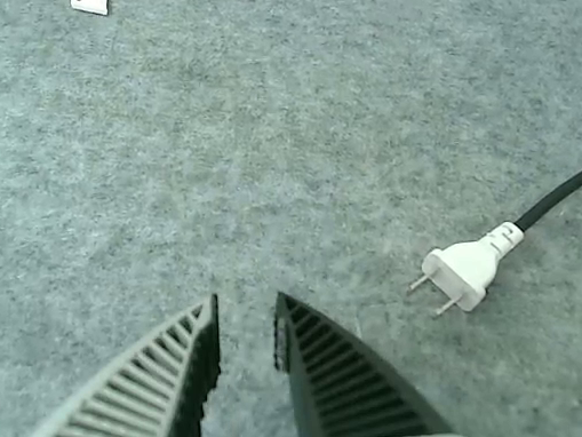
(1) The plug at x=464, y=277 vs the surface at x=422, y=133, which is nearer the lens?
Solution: plug at x=464, y=277
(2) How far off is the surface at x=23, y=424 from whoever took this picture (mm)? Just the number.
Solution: 168
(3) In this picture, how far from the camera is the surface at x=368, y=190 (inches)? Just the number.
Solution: 8.8
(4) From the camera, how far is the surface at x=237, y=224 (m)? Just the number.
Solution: 0.211
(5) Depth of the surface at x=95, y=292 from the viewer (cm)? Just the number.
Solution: 19.3
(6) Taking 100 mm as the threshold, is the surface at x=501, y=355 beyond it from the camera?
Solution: Yep
